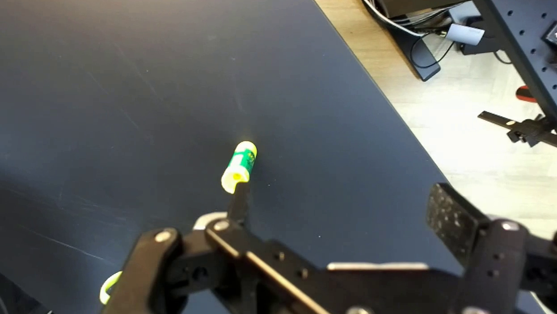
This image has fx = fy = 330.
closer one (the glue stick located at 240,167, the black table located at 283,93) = The glue stick
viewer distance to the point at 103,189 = 51.9cm
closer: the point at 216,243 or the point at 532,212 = The point at 216,243
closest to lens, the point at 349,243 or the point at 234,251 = The point at 234,251
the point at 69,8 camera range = 43.1cm
